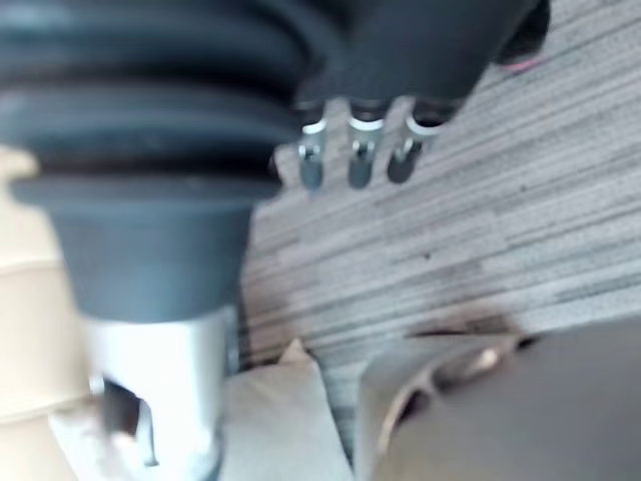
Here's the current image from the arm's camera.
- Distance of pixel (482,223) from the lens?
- approximately 51.2 centimeters
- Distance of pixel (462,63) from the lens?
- approximately 6.7 centimeters
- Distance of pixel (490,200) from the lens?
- approximately 51.2 centimeters
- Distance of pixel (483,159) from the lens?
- approximately 52.4 centimeters
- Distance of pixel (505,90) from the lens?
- approximately 52.2 centimeters
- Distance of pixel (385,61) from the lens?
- approximately 6.7 centimeters
